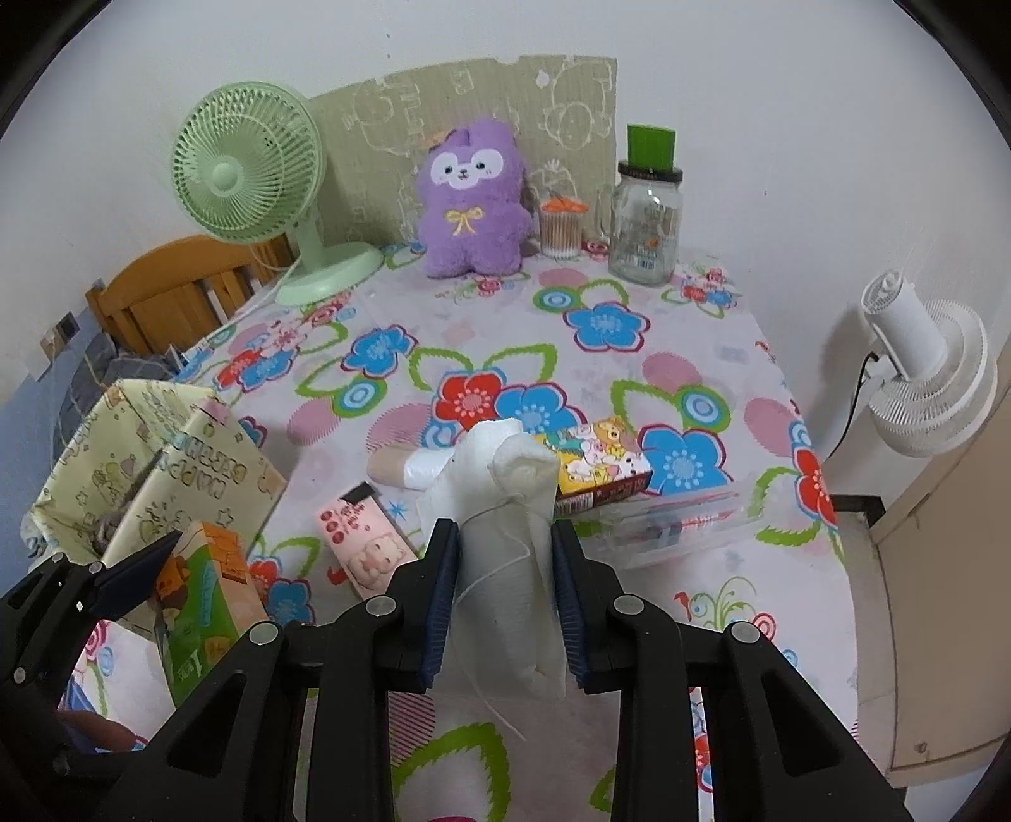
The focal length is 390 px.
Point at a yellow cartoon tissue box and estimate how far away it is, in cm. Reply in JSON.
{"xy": [605, 466], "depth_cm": 21.8}
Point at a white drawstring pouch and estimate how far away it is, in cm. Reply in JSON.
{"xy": [496, 486], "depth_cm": 11.2}
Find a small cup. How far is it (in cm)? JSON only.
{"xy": [560, 212], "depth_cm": 38.5}
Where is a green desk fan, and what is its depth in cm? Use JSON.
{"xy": [247, 155], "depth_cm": 26.3}
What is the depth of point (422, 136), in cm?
42.6
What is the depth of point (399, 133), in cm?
42.4
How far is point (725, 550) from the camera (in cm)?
20.0
